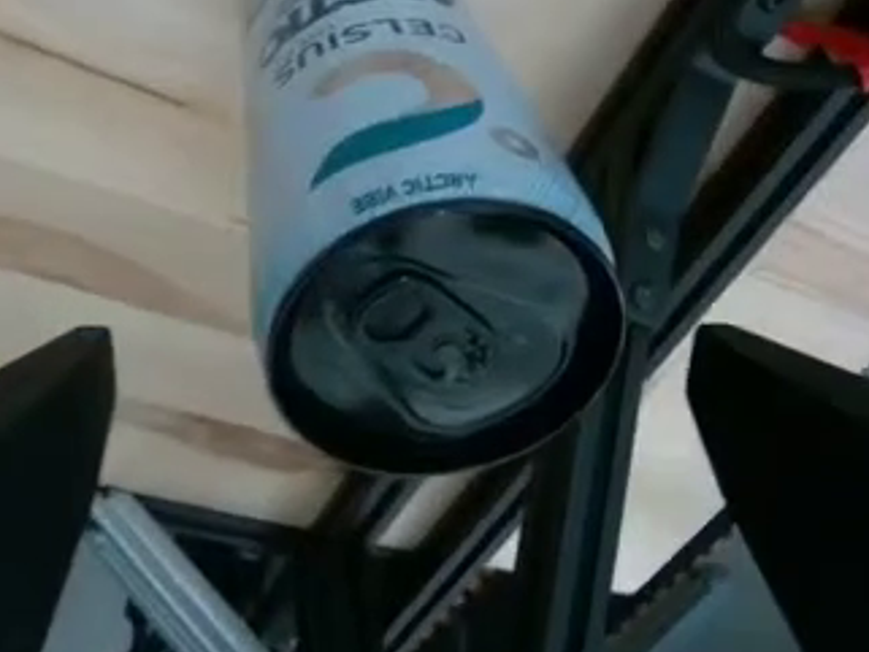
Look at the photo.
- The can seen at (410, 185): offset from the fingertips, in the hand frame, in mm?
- 1 millimetre left; 18 millimetres up; 20 millimetres forward
